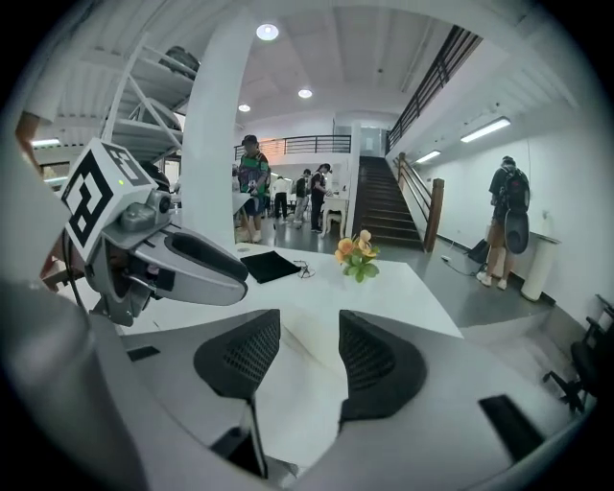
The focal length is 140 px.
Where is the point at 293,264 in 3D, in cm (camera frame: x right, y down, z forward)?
(-5.7, 8.2, 49.4)

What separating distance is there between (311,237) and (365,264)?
2.478 m

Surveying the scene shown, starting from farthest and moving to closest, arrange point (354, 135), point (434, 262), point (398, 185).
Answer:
point (398, 185)
point (354, 135)
point (434, 262)

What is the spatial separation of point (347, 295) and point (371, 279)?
0.403ft

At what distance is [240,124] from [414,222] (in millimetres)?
8020

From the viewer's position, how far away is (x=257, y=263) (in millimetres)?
477

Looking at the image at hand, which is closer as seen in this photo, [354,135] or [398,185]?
[354,135]

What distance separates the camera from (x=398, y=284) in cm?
38.7

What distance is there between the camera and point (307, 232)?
3131mm

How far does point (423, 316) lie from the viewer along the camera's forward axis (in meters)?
0.251

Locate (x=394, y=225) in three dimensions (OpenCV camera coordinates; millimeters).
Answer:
(1677, -291, 2617)

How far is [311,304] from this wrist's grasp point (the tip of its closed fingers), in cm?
22.4

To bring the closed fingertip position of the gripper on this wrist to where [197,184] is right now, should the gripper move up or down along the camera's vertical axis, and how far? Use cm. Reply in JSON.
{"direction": "up", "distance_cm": 36.4}

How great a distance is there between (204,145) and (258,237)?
1.818 meters

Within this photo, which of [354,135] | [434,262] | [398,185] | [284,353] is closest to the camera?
[284,353]

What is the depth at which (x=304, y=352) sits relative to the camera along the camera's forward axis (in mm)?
195

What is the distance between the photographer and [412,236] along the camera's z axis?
96.23 inches

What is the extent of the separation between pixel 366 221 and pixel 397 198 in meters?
1.288

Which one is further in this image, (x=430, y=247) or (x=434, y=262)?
(x=430, y=247)

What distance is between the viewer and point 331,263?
1.728ft

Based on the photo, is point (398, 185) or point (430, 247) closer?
point (430, 247)

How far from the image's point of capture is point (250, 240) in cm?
219.5

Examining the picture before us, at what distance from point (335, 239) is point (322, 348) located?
2546 millimetres

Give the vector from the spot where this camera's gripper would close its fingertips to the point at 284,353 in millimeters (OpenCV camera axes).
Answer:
(-32, 123, 85)

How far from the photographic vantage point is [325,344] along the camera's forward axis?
0.210 metres

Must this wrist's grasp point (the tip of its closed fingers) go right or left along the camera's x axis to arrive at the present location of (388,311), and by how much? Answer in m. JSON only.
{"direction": "right", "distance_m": 0.181}

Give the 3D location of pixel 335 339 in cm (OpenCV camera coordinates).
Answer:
(4.4, 17.1, 21.9)
